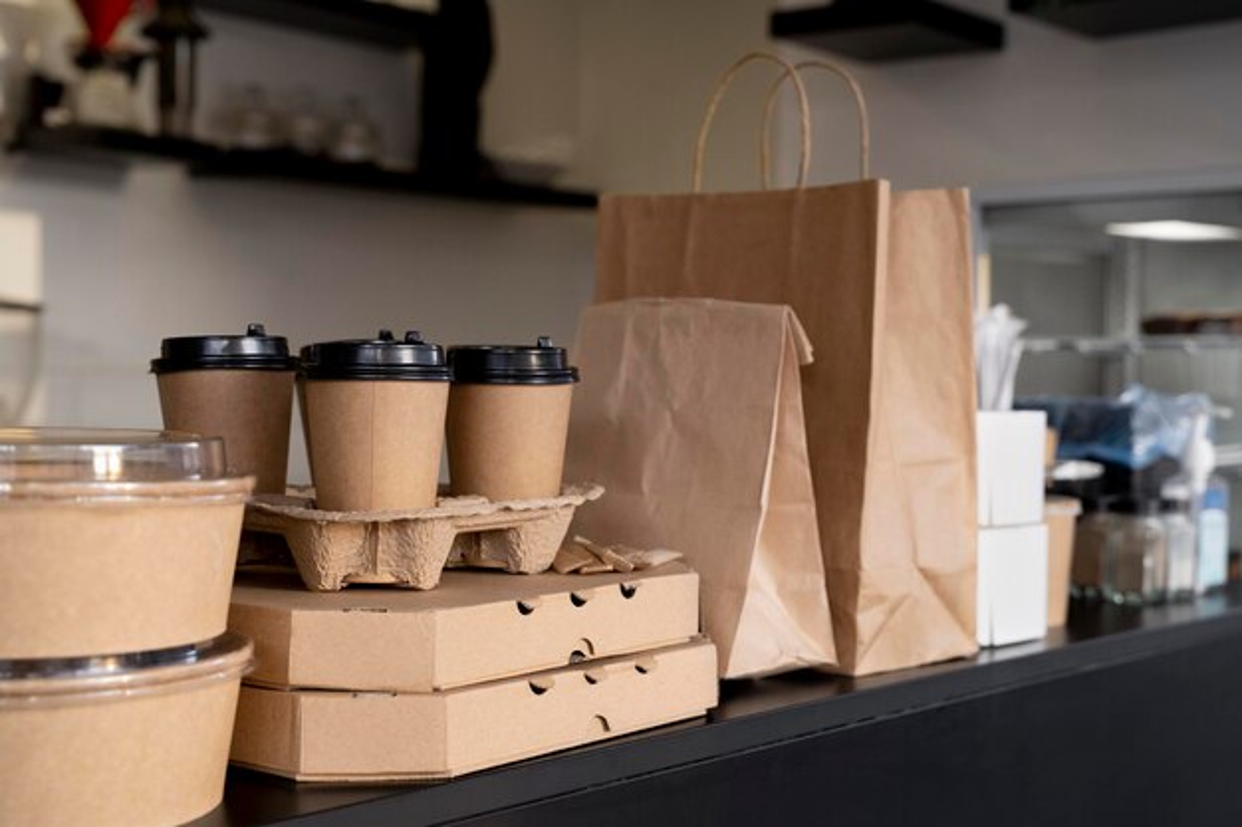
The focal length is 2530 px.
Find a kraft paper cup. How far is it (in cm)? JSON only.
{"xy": [375, 423], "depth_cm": 154.9}
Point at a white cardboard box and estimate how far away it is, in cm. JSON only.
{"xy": [1012, 584], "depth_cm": 201.2}
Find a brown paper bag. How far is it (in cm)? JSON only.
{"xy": [852, 383], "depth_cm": 183.5}
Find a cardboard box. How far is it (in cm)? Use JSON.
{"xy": [467, 720], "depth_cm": 148.7}
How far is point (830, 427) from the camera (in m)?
1.842
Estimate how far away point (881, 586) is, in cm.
184.3
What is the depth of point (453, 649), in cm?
149.0
